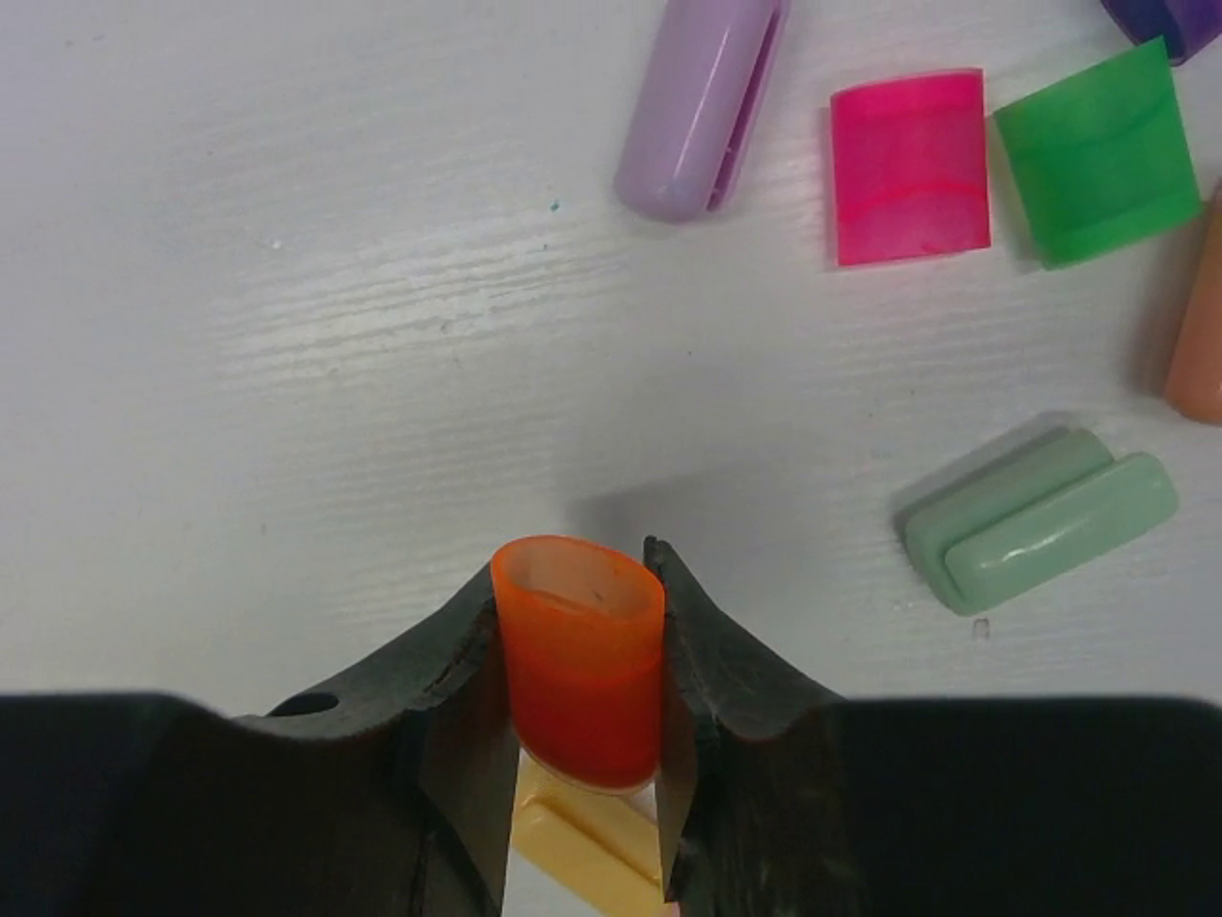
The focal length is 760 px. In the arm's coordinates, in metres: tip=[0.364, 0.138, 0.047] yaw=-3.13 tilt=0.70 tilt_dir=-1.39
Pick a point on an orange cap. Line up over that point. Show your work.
Orange cap: pixel (579, 606)
Spot straight below the gripper: (605, 532)
Error right in the picture ≈ 0.007 m, ignoring height (the point only appears left of the landing spot because of the viewpoint)
Error up in the picture ≈ 0.007 m, ignoring height (the point only appears below the landing spot because of the viewpoint)
Picture right, in the arm's axes = (cos(yaw), sin(yaw)) = (cos(-3.13), sin(-3.13)) = (-1.000, -0.012)
Picture up, in the arm's axes = (-sin(yaw), cos(yaw)) = (0.012, -1.000)
Move = error right × picture right + error up × picture up = 0.007 × (-1.000, -0.012) + 0.007 × (0.012, -1.000) = (-0.007, -0.007) m
New position = tip + move = (0.364, 0.138) + (-0.007, -0.007) = (0.357, 0.131) m
Length of the move = √((-0.007)² + (-0.007)²) = 0.010 m
Lined up before moving (within 0.02 m)? 0.010 < 0.02, so yes
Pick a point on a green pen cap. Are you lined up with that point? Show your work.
Green pen cap: pixel (1096, 144)
Spot straight below the gripper: (605, 532)
Error right in the picture ≈ 0.089 m
Error up in the picture ≈ 0.075 m
Picture right, in the arm's axes = (cos(yaw), sin(yaw)) = (cos(-3.13), sin(-3.13)) = (-1.000, -0.012)
Picture up, in the arm's axes = (-sin(yaw), cos(yaw)) = (0.012, -1.000)
Move = error right × picture right + error up × picture up = 0.089 × (-1.000, -0.012) + 0.075 × (0.012, -1.000) = (-0.088, -0.076) m
New position = tip + move = (0.364, 0.138) + (-0.088, -0.076) = (0.276, 0.062) m
Length of the move = √((-0.088)² + (-0.076)²) = 0.116 m
Lined up (within 0.02 m)? 0.116 ≥ 0.02, so no
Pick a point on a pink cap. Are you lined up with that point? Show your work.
Pink cap: pixel (905, 134)
Spot straight below the gripper: (605, 532)
Error right in the picture ≈ 0.058 m
Error up in the picture ≈ 0.078 m
Picture right, in the arm's axes = (cos(yaw), sin(yaw)) = (cos(-3.13), sin(-3.13)) = (-1.000, -0.012)
Picture up, in the arm's axes = (-sin(yaw), cos(yaw)) = (0.012, -1.000)
Move = error right × picture right + error up × picture up = 0.058 × (-1.000, -0.012) + 0.078 × (0.012, -1.000) = (-0.057, -0.079) m
New position = tip + move = (0.364, 0.138) + (-0.057, -0.079) = (0.307, 0.059) m
Length of the move = √((-0.057)² + (-0.079)²) = 0.097 m
Lined up (within 0.02 m)? 0.097 ≥ 0.02, so no
